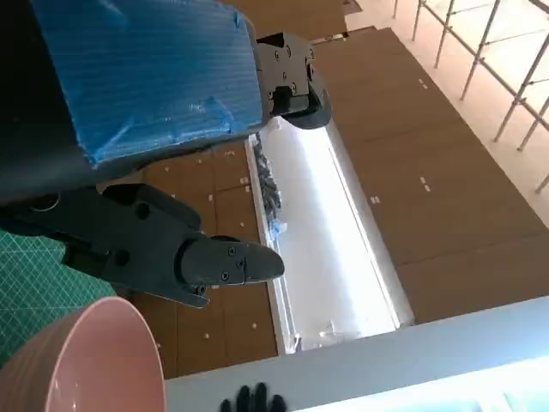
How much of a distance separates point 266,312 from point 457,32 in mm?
3385

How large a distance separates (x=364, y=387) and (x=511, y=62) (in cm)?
332.2

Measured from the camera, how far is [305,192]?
103.43 inches

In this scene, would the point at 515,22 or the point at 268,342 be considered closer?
the point at 268,342

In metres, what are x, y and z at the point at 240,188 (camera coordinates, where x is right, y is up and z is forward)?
(-0.232, 0.140, 2.391)

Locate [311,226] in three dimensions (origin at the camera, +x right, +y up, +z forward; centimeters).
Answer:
(27.7, -13.0, 243.3)

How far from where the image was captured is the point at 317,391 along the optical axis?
0.916m

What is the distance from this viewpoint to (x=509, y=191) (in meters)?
1.990

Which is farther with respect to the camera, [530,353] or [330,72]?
[330,72]

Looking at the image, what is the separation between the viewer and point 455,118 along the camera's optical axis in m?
2.427

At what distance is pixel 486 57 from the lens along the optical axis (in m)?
3.092

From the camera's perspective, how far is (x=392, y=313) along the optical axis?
6.037 ft

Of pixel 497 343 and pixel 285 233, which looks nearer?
pixel 497 343

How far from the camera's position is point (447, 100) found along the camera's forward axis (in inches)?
100.39

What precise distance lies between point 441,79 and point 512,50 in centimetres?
60.2

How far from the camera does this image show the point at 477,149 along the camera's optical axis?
2.225m

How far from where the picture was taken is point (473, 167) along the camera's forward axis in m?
2.143

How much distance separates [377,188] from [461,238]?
577mm

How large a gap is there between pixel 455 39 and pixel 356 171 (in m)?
2.229

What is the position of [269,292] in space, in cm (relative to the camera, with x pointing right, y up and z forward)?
(-2.0, -47.8, 191.4)

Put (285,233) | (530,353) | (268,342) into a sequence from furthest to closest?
(285,233), (268,342), (530,353)

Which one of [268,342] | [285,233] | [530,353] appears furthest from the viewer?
[285,233]

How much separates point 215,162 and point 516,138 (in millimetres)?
2413
